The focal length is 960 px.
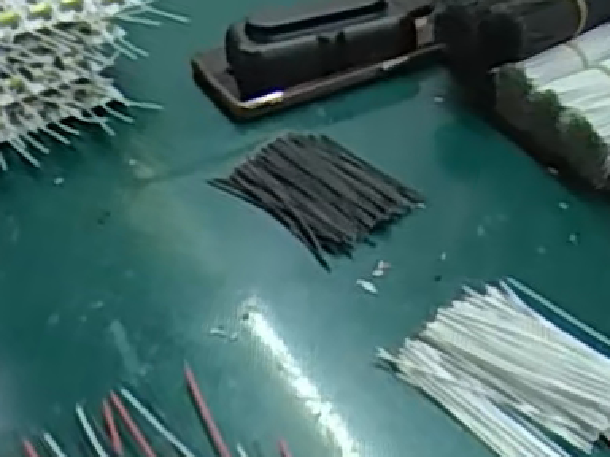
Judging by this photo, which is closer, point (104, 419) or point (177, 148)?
point (104, 419)

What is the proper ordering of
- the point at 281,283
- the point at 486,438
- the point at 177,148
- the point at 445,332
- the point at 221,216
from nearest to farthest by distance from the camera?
the point at 486,438, the point at 445,332, the point at 281,283, the point at 221,216, the point at 177,148

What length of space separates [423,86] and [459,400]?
23.5cm

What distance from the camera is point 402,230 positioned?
1.463 ft

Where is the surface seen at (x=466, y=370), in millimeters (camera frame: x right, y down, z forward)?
(62, 55, 368)

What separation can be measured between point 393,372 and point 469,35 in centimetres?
21.5

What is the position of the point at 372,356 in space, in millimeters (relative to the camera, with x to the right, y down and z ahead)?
(27, 50, 380)

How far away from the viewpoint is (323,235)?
0.442 meters

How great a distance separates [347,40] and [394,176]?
0.106 metres

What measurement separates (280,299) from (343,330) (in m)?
0.036

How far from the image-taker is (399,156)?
19.47 inches

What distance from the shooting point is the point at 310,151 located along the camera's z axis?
0.490 m

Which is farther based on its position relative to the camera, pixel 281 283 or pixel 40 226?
pixel 40 226

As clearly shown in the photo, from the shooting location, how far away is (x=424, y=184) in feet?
1.551

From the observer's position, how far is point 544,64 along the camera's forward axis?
479mm

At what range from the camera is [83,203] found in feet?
1.596

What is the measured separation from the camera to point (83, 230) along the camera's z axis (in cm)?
47.0

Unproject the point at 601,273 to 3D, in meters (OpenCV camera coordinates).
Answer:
(0.127, 0.020, 0.407)

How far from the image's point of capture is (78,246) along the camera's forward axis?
1.510 ft

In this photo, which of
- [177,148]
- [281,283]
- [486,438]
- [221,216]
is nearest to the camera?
[486,438]

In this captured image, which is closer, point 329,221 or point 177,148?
point 329,221

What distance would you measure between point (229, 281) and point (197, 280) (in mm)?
15

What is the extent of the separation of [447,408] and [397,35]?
0.253 meters
